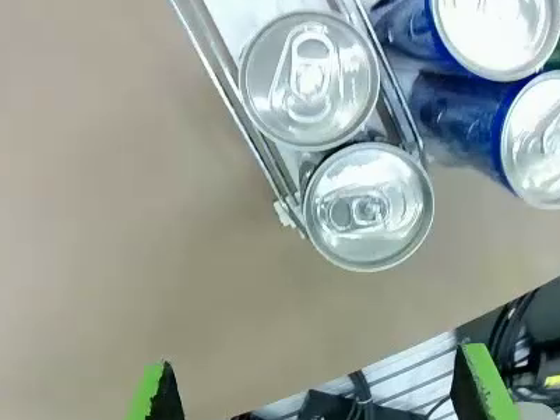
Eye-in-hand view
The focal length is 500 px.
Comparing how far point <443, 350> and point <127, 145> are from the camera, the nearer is point <127, 145>.
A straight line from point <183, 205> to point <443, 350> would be 14 inches long.
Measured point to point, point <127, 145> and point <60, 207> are 3 inches apart.
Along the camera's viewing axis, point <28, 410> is 15 inches out.
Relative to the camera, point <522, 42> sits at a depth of 6 inches.
